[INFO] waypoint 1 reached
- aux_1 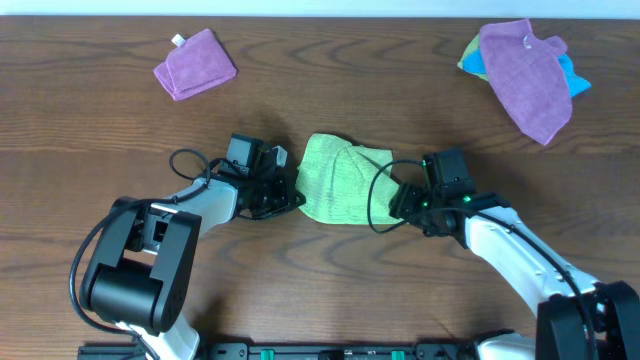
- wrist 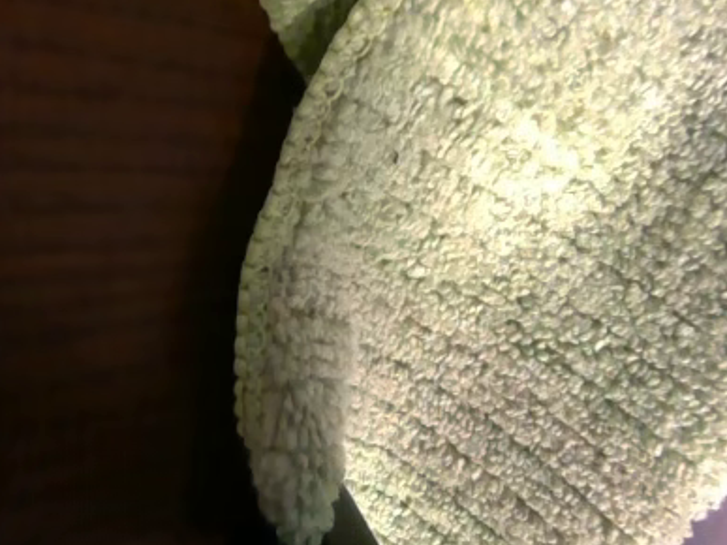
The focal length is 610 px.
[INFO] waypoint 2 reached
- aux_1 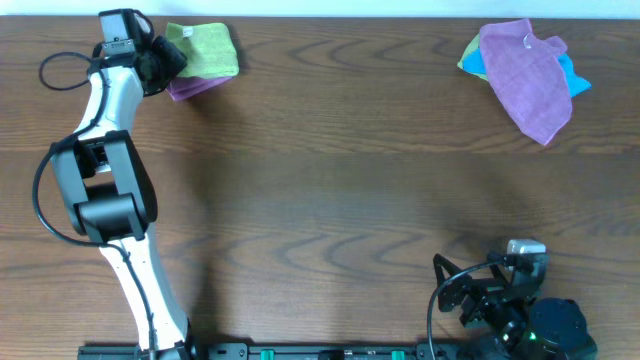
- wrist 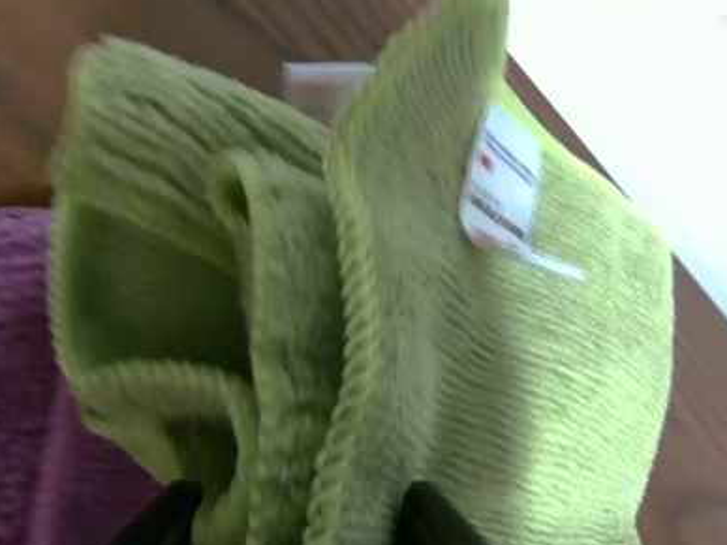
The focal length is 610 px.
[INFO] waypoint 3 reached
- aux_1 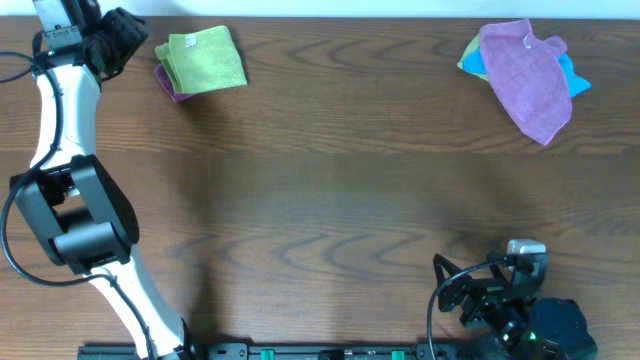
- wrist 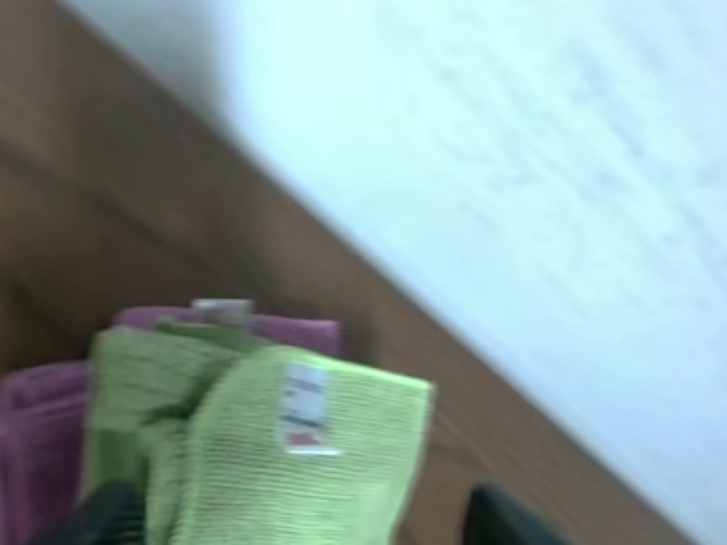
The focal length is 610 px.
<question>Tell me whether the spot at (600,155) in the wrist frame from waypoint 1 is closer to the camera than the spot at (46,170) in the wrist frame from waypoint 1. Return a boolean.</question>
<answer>false</answer>
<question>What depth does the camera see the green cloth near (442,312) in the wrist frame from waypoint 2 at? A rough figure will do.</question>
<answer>By my estimate, the green cloth near (442,312) in the wrist frame from waypoint 2 is 109 mm from the camera.</answer>
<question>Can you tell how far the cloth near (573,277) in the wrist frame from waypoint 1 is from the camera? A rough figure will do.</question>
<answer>The distance from the camera to the cloth near (573,277) in the wrist frame from waypoint 1 comes out to 87 mm.</answer>
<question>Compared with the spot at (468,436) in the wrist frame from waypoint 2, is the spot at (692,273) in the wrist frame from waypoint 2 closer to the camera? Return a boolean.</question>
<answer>false</answer>
